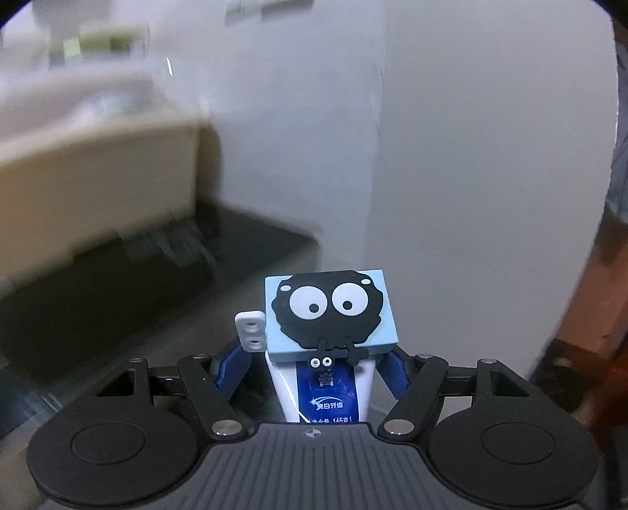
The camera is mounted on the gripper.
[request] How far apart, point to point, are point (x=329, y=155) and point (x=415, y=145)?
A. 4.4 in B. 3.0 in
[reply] A
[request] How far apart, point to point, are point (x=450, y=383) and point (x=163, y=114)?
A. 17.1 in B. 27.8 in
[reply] A
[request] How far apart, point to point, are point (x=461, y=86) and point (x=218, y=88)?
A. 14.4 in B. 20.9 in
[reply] A
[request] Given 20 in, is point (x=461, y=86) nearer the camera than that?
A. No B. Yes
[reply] B
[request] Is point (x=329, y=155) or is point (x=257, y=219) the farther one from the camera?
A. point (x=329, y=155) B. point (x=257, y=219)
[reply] B
